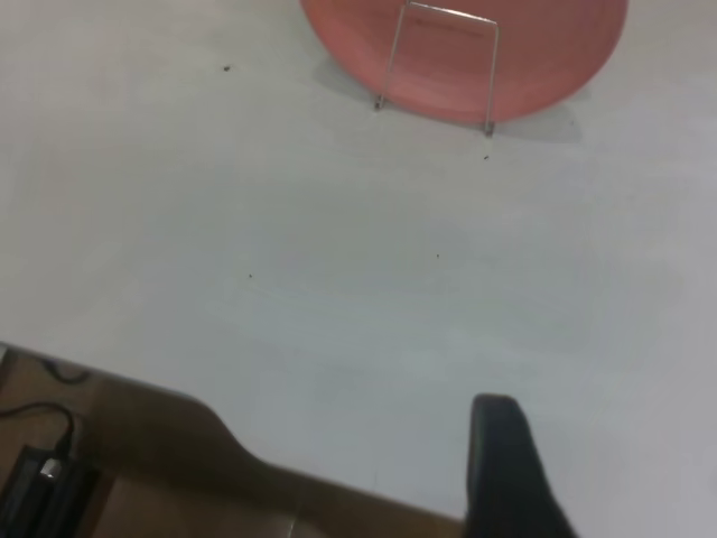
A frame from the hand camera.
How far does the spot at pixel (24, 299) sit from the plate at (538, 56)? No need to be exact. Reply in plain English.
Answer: The Euclidean distance from the plate at (538, 56) to the spot at pixel (24, 299) measures 38 cm.
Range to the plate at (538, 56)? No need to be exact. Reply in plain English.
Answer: The plate at (538, 56) lies at roughly 46 cm from the camera.
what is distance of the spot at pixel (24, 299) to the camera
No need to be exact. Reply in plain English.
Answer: The distance between the camera and the spot at pixel (24, 299) comes out to 45 cm.
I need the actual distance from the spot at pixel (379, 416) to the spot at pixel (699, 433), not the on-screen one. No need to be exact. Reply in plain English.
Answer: The distance of the spot at pixel (379, 416) from the spot at pixel (699, 433) is about 19 cm.
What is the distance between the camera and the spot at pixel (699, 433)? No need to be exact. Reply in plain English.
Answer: The spot at pixel (699, 433) lies at roughly 41 cm from the camera.
